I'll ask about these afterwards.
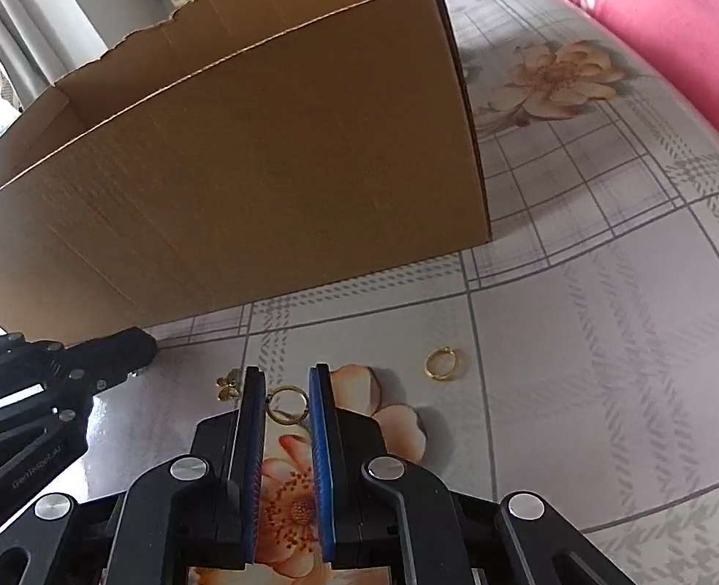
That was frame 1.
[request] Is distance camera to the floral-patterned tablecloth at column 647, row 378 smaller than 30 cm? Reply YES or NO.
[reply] YES
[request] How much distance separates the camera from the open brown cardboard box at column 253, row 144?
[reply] 13.9 cm
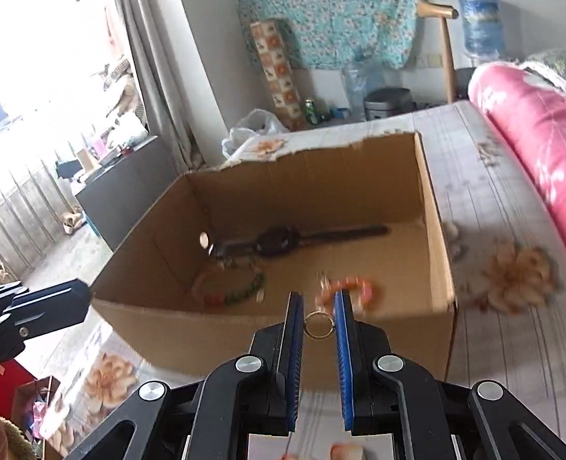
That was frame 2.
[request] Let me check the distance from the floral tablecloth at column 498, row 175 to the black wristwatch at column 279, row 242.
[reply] 29.9 cm
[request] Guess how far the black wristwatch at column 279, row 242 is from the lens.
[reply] 38.5 cm
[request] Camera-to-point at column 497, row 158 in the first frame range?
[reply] 21.2 cm
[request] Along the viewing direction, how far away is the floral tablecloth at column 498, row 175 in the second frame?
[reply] 34.6 cm
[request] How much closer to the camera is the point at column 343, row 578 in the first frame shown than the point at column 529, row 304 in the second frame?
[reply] 7.7 cm
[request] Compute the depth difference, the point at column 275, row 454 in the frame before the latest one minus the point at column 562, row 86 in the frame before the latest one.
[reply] -5.6 cm
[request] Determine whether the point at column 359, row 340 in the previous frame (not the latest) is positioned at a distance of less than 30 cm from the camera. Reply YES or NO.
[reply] YES
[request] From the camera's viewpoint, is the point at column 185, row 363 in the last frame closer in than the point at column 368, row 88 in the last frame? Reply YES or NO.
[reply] YES
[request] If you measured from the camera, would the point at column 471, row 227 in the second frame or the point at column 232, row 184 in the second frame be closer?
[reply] the point at column 471, row 227 in the second frame
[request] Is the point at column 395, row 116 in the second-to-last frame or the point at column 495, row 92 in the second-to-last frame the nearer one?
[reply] the point at column 395, row 116 in the second-to-last frame
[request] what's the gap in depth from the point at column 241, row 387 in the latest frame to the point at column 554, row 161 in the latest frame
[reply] 23.1 cm
